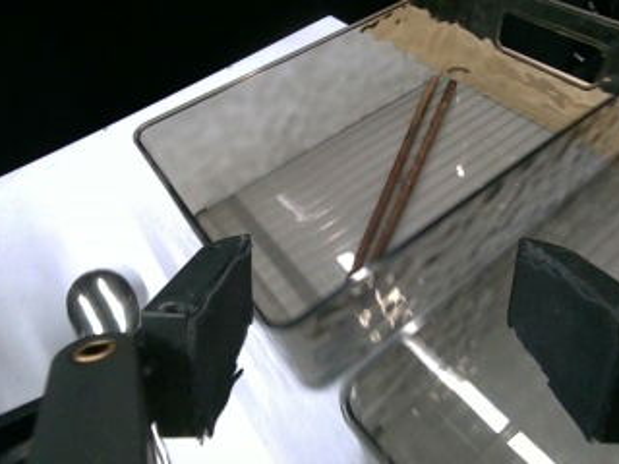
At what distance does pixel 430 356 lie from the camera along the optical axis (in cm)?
17.4

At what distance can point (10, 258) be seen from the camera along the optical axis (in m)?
0.298

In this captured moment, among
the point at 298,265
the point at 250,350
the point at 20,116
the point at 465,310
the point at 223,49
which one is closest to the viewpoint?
the point at 465,310

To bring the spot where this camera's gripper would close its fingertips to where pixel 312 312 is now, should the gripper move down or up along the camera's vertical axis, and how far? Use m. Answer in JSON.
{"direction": "down", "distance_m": 0.021}

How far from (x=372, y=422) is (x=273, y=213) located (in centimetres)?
15.2

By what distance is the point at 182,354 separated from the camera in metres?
0.067

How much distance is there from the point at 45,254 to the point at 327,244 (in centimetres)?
19.3

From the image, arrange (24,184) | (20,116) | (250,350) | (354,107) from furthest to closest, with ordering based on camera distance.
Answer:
1. (20,116)
2. (24,184)
3. (354,107)
4. (250,350)

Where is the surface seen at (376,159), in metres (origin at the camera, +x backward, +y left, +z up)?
(-0.296, -0.048, 0.051)

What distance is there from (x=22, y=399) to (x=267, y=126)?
208 millimetres

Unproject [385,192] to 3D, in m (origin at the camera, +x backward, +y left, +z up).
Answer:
(-0.270, -0.050, 0.026)

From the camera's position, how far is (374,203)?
0.886 ft

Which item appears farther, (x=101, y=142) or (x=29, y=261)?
(x=101, y=142)

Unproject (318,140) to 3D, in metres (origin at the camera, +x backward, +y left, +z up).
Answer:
(-0.315, -0.007, 0.069)

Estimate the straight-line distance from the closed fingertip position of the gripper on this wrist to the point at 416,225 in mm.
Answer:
151

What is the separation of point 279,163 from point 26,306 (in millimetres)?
184

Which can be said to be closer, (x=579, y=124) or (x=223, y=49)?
(x=579, y=124)

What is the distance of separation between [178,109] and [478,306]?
189mm

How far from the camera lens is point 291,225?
27.2cm

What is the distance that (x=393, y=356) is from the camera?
0.454 feet

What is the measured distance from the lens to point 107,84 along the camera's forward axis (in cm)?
63.1

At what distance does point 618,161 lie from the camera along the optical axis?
0.168m

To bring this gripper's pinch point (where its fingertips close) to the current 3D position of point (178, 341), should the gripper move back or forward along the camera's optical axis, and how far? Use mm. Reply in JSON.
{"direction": "back", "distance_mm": 45}

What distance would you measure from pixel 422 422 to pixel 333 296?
8.6 cm

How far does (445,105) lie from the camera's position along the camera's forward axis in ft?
1.021

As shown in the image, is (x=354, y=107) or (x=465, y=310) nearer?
(x=465, y=310)

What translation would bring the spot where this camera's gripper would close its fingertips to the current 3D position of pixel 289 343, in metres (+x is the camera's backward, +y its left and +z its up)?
(-0.043, 0.024, -0.034)
